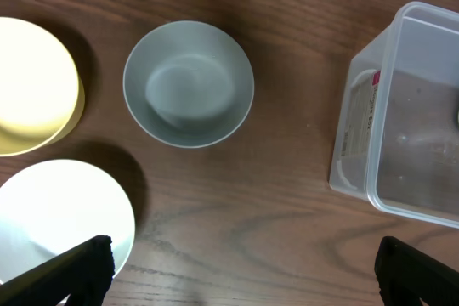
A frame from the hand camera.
Which side should I shove the white bowl at pixel (x=60, y=204) from, right or left, so it slides out of the frame across the closer side edge? Format: JSON

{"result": "right"}

Relative to the container at pixel (x=430, y=175), is the camera's pointing error a rightward one? Format: JSON

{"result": "no"}

Relative to the yellow bowl at pixel (x=24, y=83), is the camera's pointing error a rightward one? Format: JSON

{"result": "yes"}

